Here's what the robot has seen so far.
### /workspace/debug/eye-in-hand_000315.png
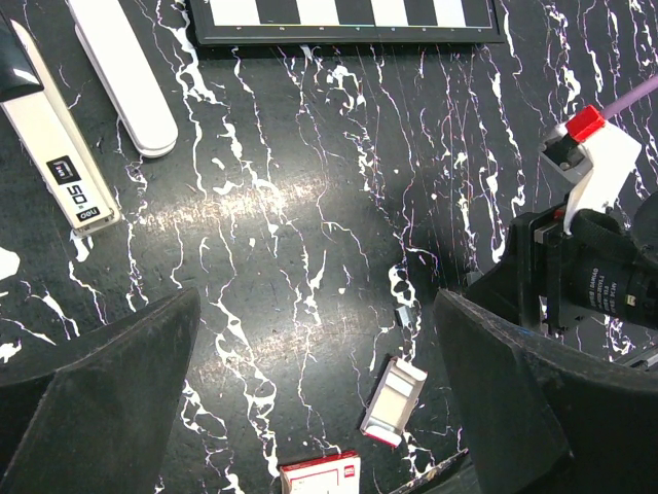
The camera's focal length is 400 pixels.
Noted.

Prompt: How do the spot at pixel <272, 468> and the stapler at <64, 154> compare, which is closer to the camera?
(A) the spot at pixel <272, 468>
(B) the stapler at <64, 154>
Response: B

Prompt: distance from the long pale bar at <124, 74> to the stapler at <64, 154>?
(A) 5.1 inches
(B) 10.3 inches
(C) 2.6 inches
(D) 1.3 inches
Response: C

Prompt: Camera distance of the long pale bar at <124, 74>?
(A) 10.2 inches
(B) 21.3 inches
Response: A

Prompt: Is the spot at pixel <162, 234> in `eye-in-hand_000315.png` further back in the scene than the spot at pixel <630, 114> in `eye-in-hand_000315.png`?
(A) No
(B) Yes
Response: A

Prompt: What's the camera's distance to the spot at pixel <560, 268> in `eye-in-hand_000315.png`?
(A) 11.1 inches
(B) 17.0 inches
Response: A

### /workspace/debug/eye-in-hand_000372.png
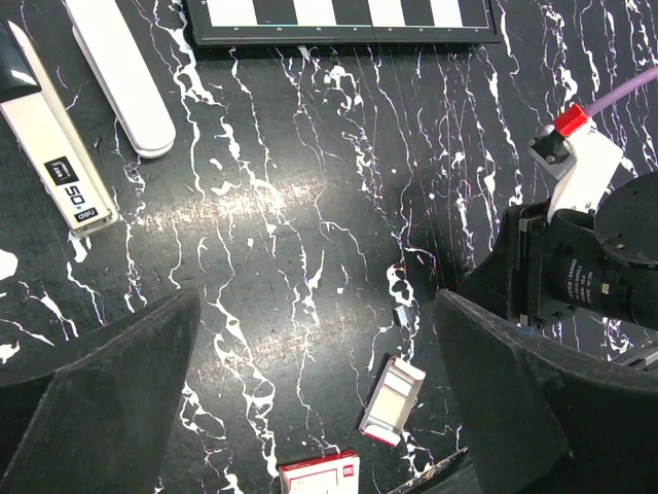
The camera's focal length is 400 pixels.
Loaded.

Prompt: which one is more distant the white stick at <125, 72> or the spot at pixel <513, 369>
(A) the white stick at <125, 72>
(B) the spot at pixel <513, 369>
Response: A

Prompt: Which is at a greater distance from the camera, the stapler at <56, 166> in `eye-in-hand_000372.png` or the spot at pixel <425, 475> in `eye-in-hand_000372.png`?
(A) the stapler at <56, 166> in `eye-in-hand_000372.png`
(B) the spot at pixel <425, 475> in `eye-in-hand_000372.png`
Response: B

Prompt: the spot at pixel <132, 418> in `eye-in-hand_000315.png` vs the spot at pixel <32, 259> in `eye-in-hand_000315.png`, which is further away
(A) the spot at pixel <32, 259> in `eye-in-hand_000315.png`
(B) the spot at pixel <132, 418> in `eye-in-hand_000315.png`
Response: A

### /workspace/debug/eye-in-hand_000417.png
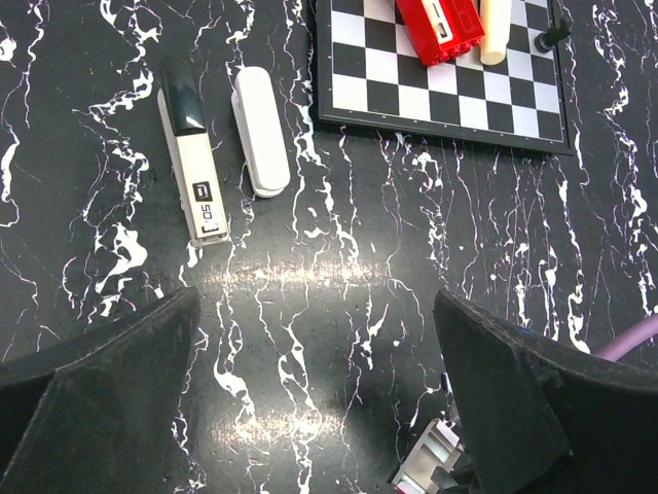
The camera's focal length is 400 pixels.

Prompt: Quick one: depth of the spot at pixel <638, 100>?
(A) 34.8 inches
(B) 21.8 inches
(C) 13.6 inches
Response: B

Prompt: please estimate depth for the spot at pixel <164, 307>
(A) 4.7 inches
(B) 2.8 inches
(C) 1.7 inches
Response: A

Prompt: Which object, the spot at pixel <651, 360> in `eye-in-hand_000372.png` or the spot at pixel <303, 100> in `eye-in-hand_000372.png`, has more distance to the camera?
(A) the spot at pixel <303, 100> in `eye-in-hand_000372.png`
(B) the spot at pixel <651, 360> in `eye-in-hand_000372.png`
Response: B

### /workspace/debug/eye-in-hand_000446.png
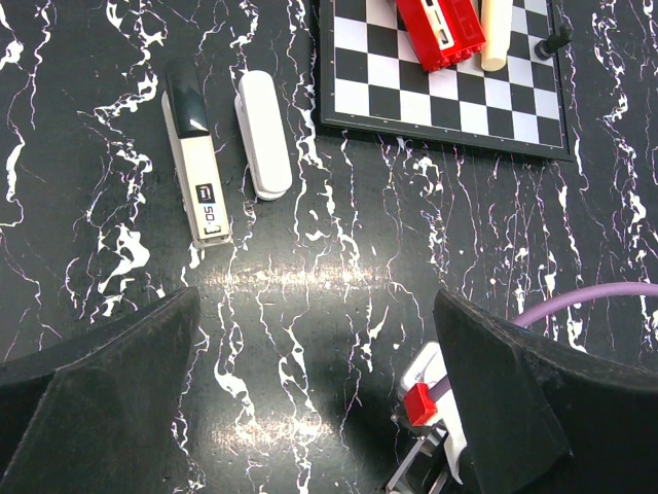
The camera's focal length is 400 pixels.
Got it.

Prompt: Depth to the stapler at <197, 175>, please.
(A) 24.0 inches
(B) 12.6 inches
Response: B

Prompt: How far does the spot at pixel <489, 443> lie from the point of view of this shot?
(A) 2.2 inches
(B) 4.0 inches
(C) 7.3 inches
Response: B

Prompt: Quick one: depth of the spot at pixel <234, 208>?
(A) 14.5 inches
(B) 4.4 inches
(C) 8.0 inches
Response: A

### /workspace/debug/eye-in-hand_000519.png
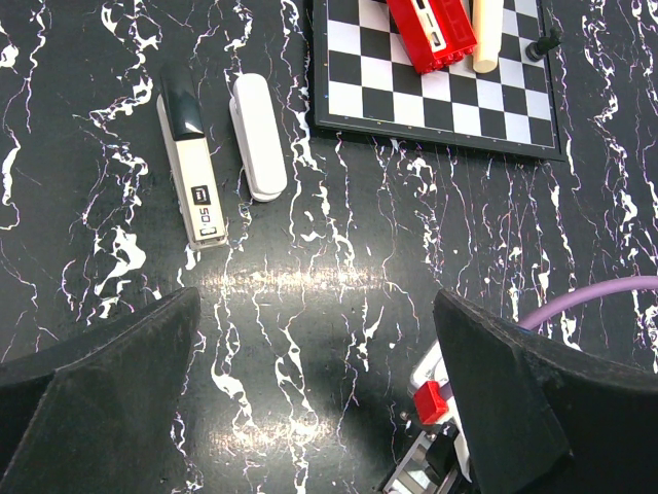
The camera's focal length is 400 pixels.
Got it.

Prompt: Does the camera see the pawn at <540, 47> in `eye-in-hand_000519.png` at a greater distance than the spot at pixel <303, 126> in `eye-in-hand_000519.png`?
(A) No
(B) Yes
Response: B

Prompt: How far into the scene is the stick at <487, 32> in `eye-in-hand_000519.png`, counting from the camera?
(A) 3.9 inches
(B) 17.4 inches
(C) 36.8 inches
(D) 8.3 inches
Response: B

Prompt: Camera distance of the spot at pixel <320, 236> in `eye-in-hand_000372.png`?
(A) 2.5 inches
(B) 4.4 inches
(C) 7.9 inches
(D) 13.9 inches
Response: D

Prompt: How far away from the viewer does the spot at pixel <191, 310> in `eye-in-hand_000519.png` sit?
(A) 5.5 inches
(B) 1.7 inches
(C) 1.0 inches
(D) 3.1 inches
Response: A

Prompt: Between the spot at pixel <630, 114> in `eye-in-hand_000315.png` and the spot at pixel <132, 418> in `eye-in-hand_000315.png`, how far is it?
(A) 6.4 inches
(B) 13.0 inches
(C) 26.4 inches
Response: C

